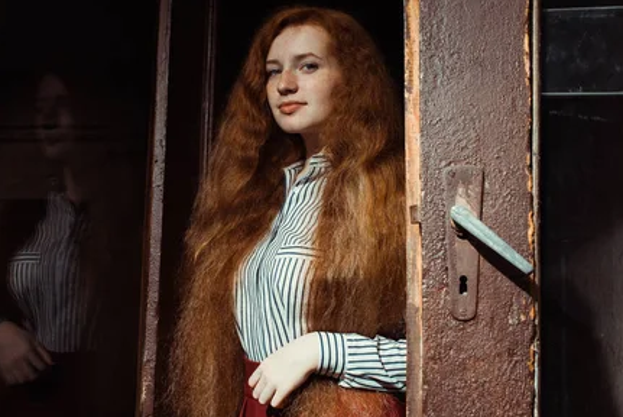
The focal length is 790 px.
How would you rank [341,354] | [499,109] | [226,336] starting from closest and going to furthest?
[499,109], [341,354], [226,336]

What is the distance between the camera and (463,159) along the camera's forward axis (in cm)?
116

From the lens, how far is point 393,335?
1.47 meters

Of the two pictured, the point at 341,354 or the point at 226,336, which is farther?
the point at 226,336

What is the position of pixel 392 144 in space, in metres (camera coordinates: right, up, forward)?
(0.17, 0.13, 1.65)

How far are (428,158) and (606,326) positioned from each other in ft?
1.44

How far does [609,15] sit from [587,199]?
0.31 m

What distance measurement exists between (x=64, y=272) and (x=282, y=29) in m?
0.71

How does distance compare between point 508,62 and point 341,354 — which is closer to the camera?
point 508,62

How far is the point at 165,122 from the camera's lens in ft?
5.68

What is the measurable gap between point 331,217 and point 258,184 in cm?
32

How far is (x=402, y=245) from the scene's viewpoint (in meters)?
1.51

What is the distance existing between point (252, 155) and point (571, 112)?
0.75 metres

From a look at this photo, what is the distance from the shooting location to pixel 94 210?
170 centimetres

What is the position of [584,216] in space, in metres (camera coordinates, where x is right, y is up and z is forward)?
(0.46, -0.01, 1.33)

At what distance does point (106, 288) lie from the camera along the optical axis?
170 centimetres

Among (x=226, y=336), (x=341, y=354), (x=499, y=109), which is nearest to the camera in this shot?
(x=499, y=109)

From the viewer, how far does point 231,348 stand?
5.51 ft

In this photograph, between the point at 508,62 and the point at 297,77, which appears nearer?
the point at 508,62

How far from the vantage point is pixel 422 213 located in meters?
1.17

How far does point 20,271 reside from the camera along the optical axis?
1552 millimetres

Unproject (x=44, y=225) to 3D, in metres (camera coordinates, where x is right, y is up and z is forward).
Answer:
(-0.55, -0.03, 1.60)

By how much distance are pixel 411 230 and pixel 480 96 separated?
224 millimetres
